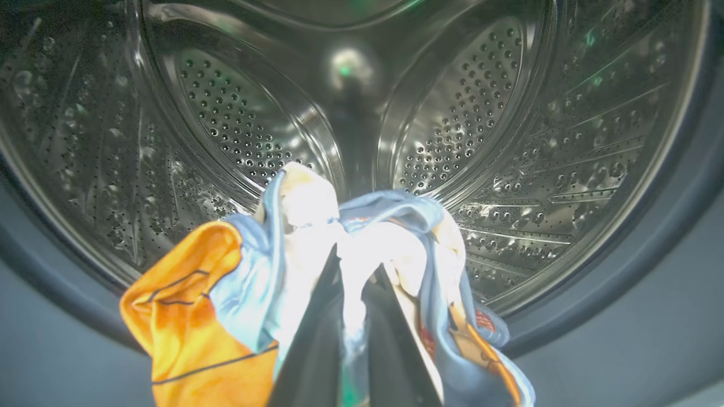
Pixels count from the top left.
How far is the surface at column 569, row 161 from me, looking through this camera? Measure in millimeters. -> Depth: 292 mm.
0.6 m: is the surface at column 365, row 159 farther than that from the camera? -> nope
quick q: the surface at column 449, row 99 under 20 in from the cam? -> yep
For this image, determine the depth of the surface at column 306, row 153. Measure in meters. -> The camera is 0.413 m from the surface at column 306, row 153.
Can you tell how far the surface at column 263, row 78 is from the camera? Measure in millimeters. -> It's about 362 mm away.
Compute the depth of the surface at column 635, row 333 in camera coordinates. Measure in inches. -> 4.7 in or so.
